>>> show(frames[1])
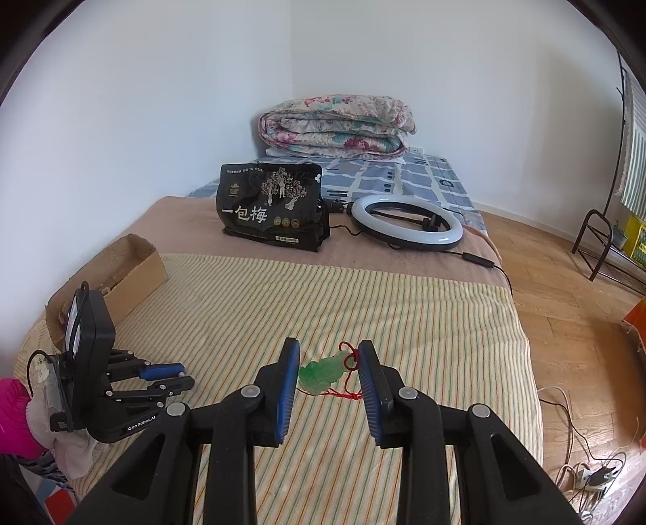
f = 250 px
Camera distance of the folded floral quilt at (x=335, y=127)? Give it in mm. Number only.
991
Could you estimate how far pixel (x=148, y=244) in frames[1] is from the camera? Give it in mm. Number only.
371
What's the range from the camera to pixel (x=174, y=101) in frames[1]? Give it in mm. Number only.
580
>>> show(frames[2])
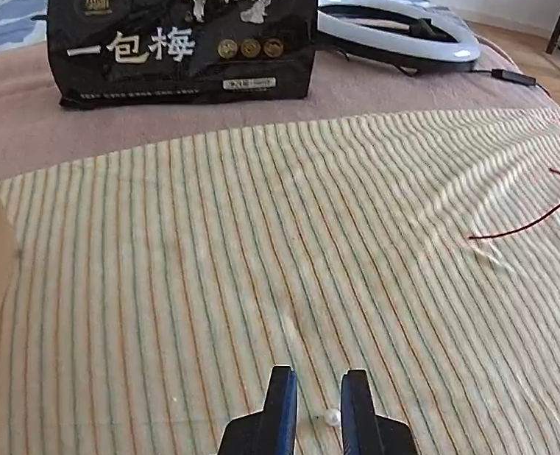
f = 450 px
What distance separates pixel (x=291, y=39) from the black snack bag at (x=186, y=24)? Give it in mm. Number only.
91
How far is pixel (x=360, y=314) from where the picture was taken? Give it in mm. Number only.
247
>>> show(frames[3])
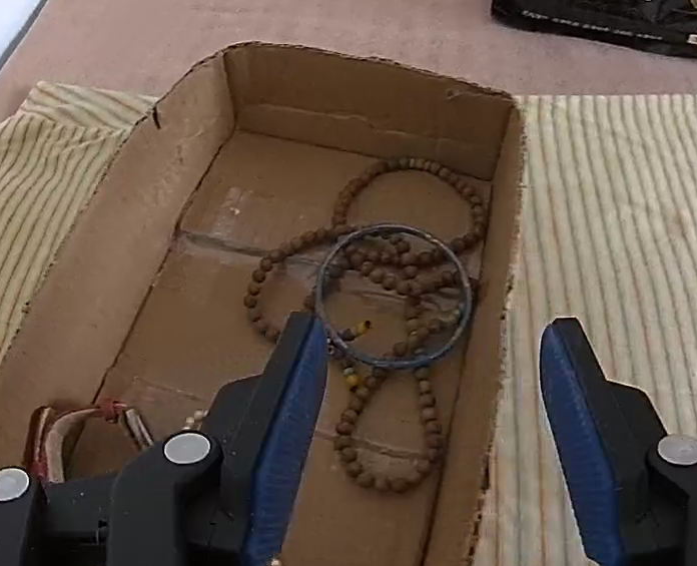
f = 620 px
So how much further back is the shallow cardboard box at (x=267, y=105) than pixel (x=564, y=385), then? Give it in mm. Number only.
236
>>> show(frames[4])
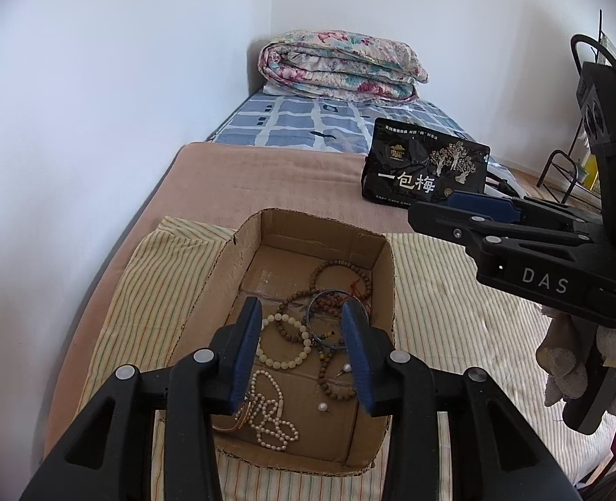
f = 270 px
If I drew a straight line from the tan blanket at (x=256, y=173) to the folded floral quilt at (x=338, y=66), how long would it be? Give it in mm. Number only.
785
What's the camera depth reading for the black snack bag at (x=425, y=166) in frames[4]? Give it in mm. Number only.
426
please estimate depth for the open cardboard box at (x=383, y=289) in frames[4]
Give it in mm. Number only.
280
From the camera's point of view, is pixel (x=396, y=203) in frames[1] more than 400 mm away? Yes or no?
Yes
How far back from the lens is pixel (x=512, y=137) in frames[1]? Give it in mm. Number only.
1022
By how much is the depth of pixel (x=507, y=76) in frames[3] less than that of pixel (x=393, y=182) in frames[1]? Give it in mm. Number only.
424
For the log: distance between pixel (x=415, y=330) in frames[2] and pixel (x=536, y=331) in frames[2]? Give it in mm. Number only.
86
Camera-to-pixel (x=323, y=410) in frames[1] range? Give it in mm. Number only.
229
